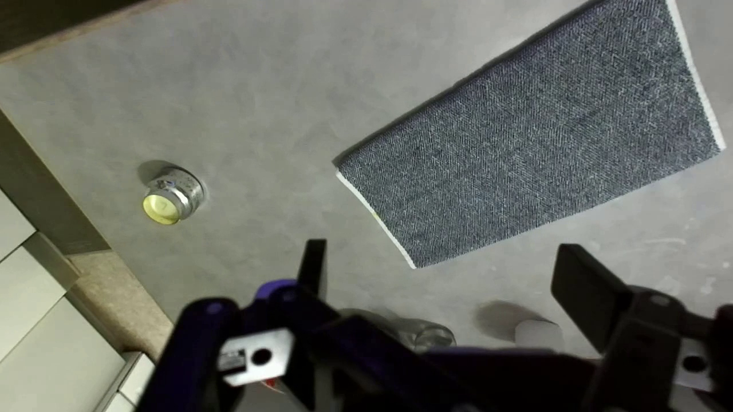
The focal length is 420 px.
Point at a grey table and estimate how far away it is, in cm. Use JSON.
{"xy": [257, 86], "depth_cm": 55.8}
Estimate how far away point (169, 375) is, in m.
0.084
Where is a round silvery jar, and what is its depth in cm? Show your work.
Location: (182, 189)
Edges: (149, 218), (193, 175)
Size in the image = √((193 − 149)² + (218 − 175)²) = 62 px
Physical size ≈ 9.4 cm
Depth = focal length × physical size ÷ size in the image = 420 × 9.4 ÷ 62 = 63.7 cm
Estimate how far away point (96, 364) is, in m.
2.415
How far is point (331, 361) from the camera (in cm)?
9.1
